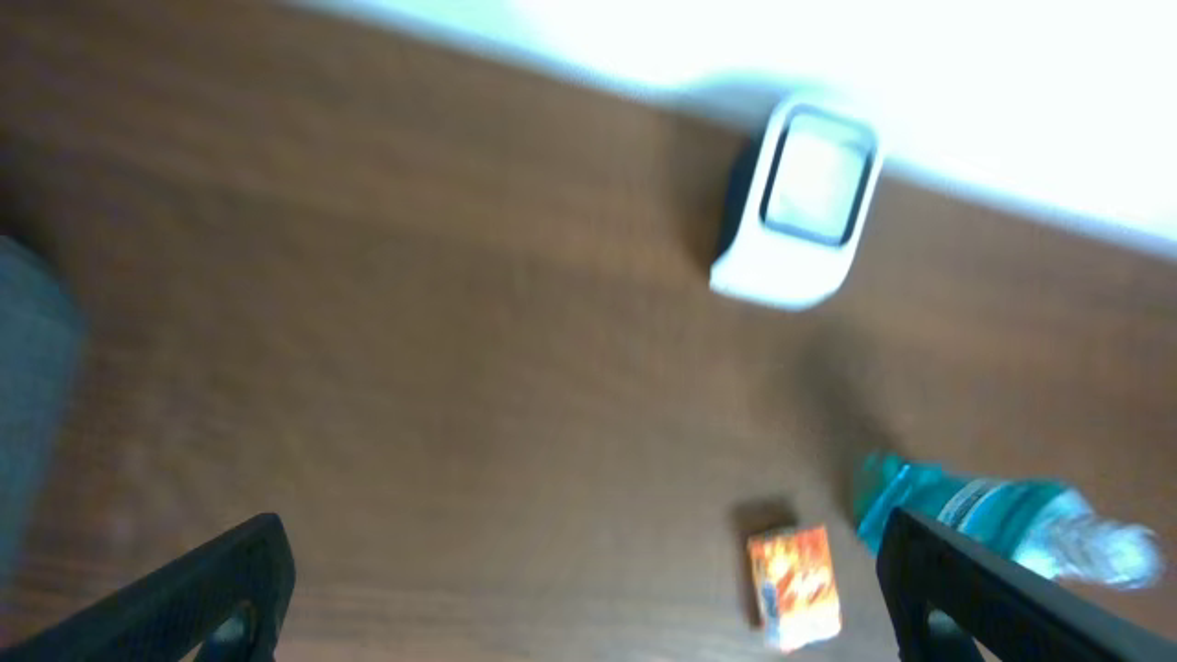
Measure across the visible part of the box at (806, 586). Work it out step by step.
Physical span ≈ 5.7 cm
Opposite edges: (755, 595), (835, 582)
Span in the image = √((835 - 755)² + (595 - 582)²) = 81 px
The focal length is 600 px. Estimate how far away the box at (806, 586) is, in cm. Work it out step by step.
Distance = focal length × physical span / span in the image = 600 × 5.7 / 81 = 42.2 cm
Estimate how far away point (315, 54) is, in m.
0.437
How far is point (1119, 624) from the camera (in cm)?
6.0
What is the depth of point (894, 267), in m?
0.518
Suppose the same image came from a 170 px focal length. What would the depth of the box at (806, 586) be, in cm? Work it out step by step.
Distance = focal length × physical span / span in the image = 170 × 5.7 / 81 = 12.0 cm
